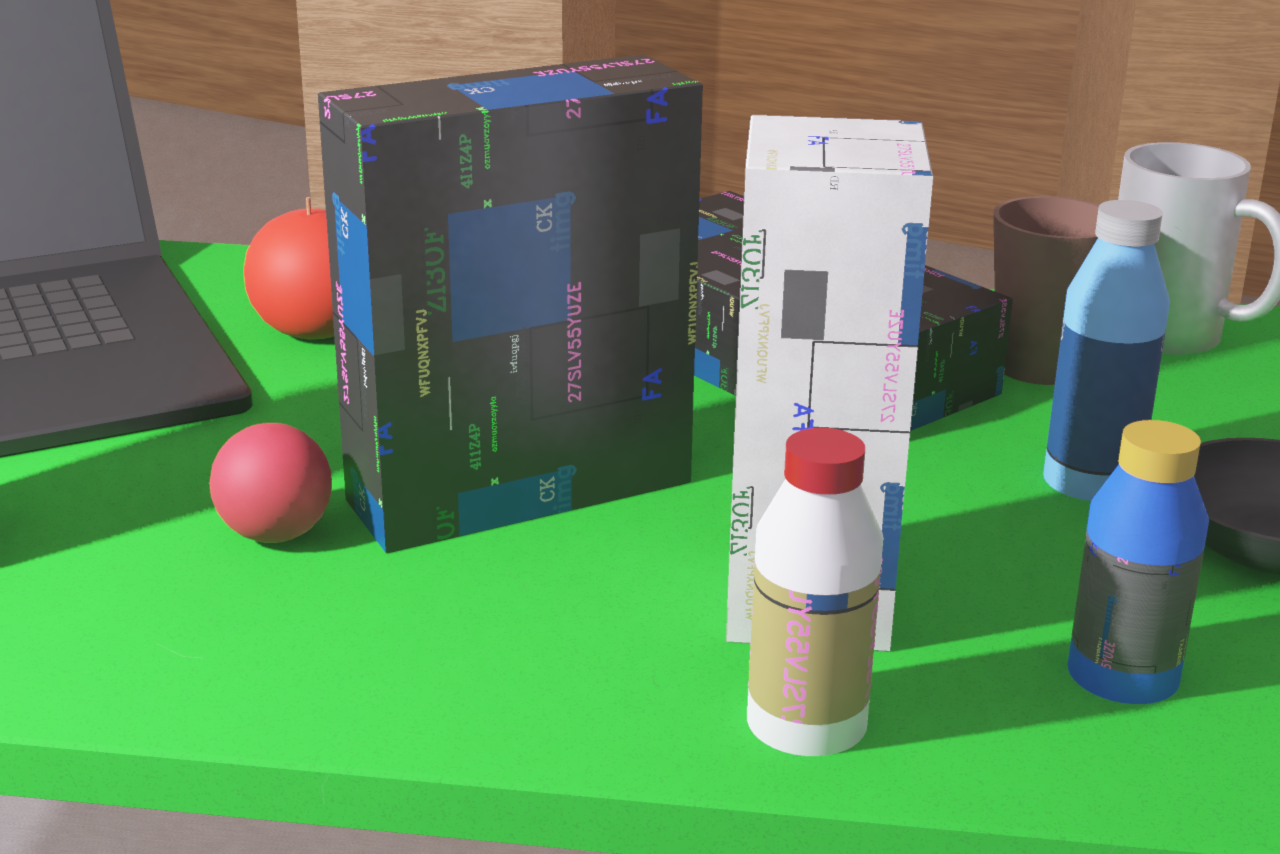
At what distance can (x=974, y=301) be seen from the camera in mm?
969

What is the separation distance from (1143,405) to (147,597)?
1.592ft

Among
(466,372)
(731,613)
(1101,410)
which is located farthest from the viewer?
(1101,410)

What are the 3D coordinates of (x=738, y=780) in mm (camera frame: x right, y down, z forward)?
(38, 137, 682)

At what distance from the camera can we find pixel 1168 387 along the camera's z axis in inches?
39.91

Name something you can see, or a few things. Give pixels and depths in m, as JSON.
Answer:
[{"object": "bottle", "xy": [1140, 568], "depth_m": 0.703}]

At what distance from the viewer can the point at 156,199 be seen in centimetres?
382.6

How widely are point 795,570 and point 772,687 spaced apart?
0.06m

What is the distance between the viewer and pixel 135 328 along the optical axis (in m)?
1.04

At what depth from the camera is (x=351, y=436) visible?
0.85 metres

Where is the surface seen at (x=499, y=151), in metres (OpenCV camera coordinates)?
(-0.062, -0.121, 0.774)

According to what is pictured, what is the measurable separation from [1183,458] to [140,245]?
2.353 feet

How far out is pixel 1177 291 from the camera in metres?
1.04

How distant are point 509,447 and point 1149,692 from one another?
12.26 inches

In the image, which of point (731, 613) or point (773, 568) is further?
point (731, 613)

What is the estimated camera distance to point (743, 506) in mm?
738

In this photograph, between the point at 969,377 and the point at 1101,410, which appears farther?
the point at 969,377

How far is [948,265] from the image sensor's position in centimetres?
353.2
